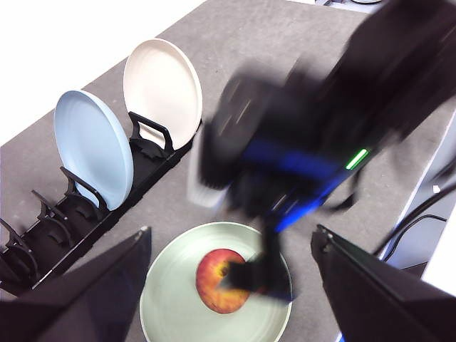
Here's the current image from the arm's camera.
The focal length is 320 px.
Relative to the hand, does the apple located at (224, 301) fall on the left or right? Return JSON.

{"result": "left"}

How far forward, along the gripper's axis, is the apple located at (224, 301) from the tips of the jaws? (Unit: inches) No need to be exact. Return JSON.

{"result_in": 8}

